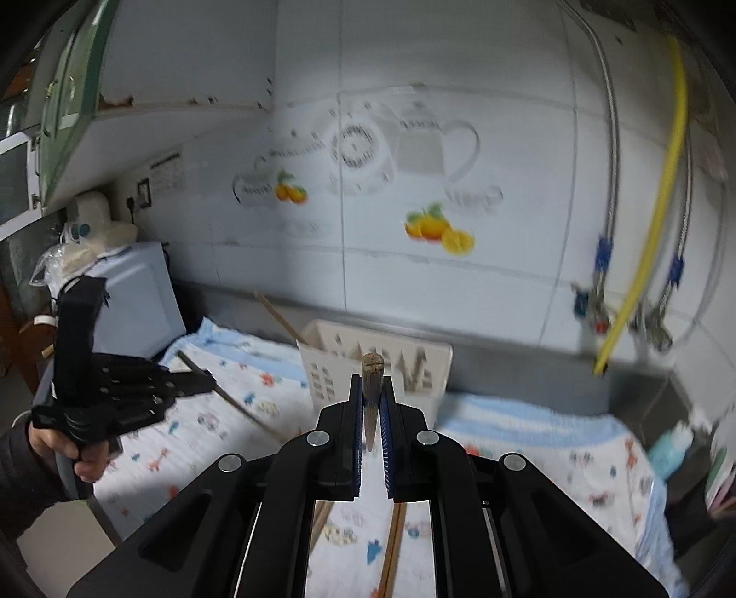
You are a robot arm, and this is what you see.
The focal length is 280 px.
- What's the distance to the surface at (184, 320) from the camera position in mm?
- 665 millimeters
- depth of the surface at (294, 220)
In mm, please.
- 453 millimeters
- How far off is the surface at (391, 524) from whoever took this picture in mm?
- 271 millimeters
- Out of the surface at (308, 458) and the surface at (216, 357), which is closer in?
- The surface at (308, 458)
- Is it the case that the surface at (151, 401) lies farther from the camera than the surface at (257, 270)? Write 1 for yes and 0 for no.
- 0
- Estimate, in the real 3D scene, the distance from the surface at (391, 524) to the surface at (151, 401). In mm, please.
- 290 millimeters
